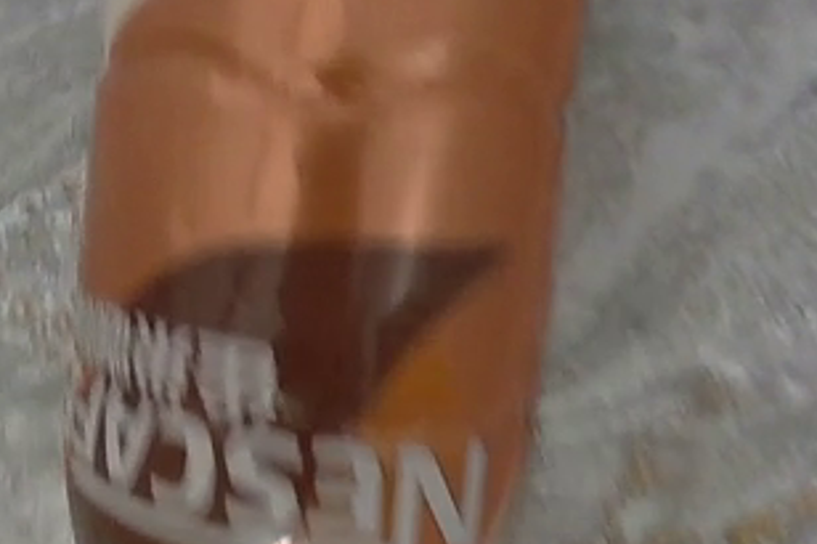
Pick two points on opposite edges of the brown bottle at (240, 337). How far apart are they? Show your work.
True size ≈ 5.0 cm
Edge pixels: (77, 325), (540, 360)
Size in the image = √((540 − 77)² + (360 − 325)²) = 464 px
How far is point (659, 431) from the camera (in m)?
0.15
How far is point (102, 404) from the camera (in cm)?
10.8
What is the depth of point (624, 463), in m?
0.15
